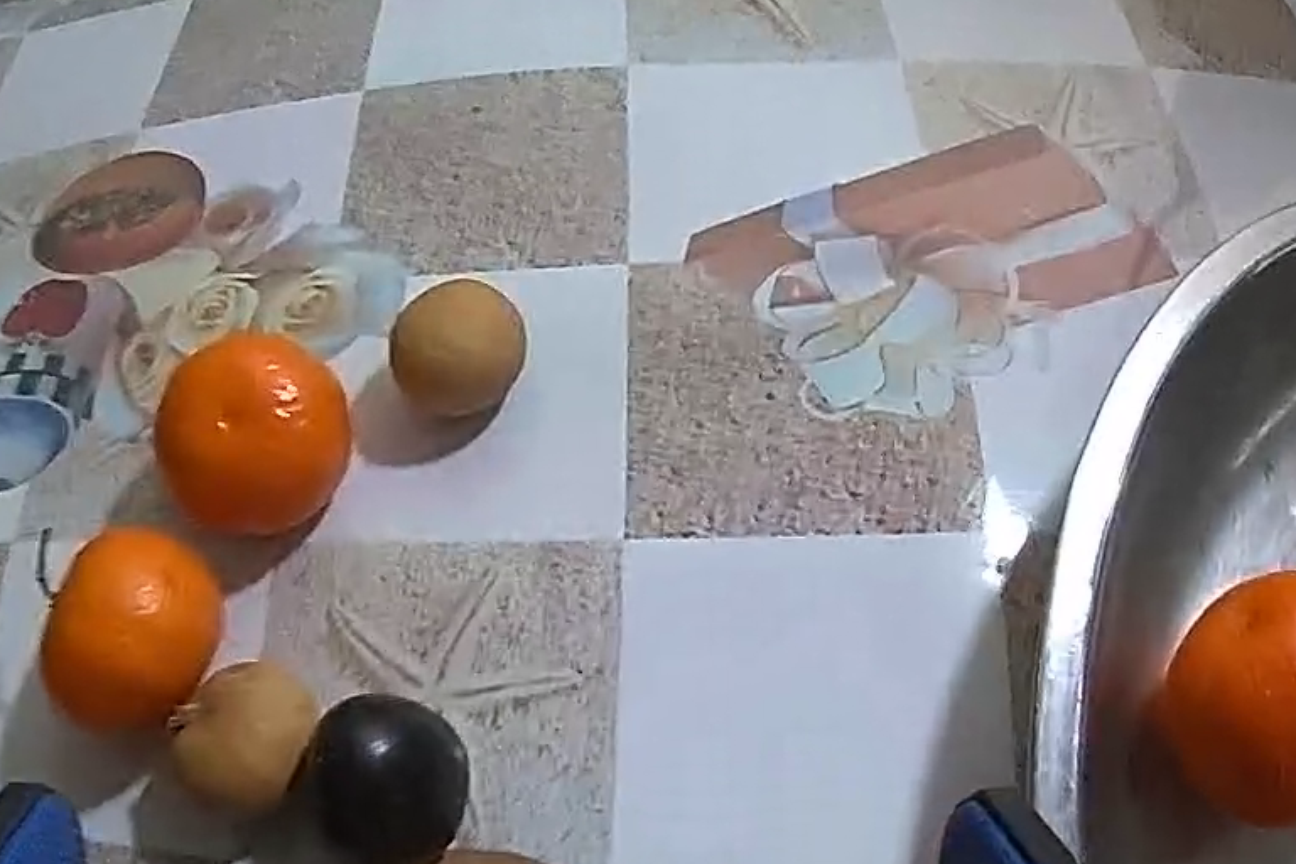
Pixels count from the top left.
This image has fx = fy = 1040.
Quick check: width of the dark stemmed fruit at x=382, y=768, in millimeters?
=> 26 mm.
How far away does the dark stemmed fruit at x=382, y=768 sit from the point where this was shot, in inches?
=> 6 in.
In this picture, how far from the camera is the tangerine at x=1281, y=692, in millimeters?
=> 114 mm.
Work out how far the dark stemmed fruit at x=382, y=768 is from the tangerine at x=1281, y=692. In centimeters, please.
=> 13 cm.
